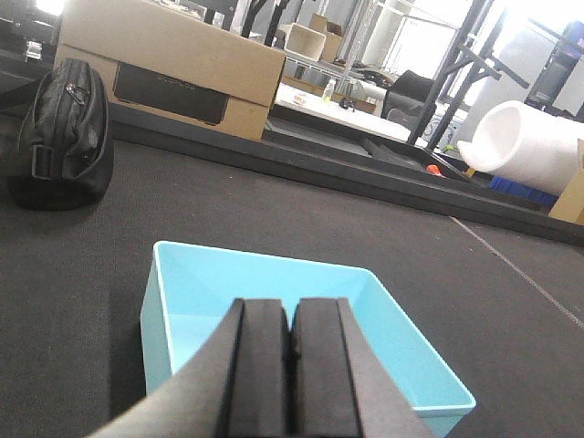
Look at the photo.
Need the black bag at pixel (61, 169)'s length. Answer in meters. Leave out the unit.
0.246
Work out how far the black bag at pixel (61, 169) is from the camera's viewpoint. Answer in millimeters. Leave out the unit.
652
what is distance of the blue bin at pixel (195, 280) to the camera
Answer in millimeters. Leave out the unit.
563
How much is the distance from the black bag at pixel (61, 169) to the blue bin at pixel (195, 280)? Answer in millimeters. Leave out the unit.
269
